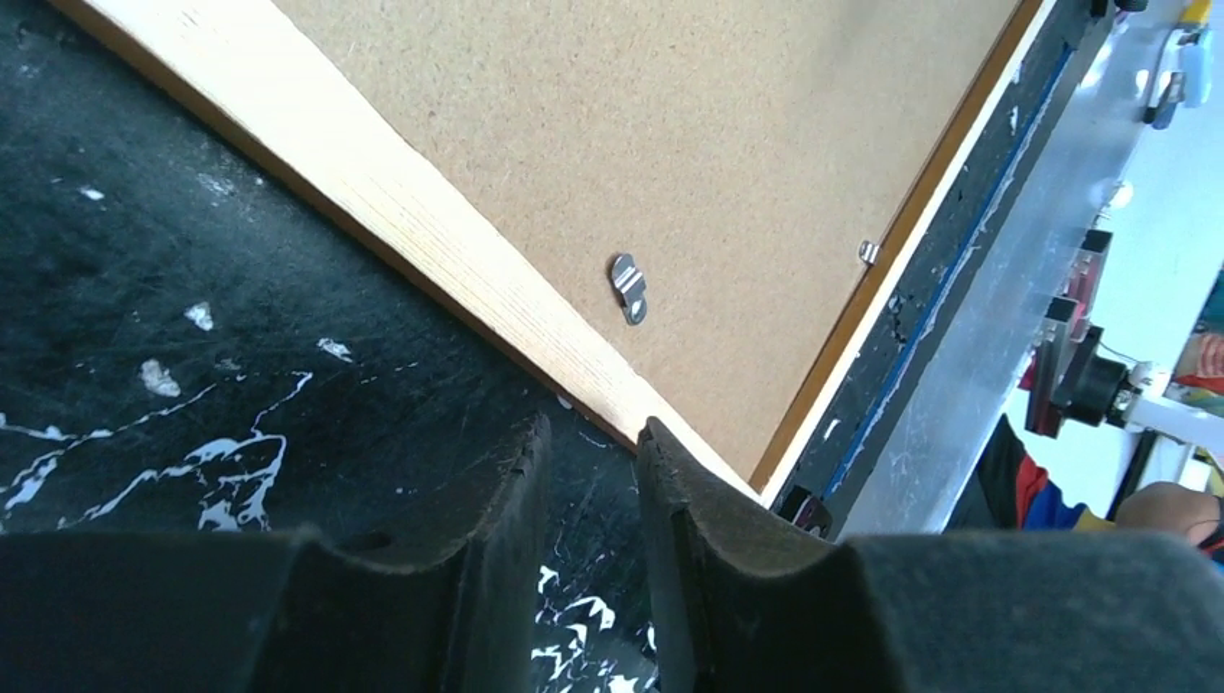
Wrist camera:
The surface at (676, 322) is 0.0 cm above the table.
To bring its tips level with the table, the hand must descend 1.8 cm.
